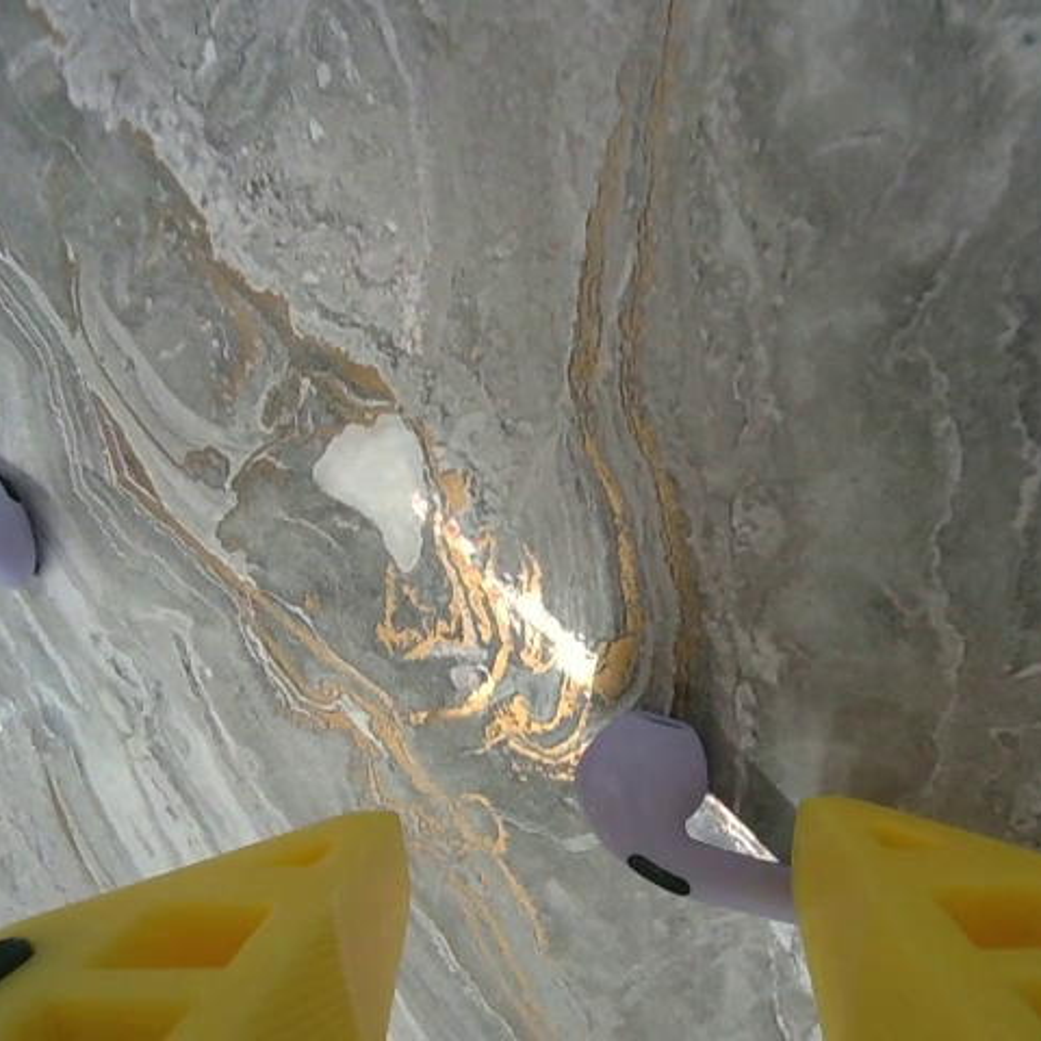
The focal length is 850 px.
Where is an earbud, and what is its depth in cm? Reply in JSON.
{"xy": [651, 794], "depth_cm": 10.0}
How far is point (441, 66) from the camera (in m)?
0.103
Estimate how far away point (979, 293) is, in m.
0.083
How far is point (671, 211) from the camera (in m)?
0.094
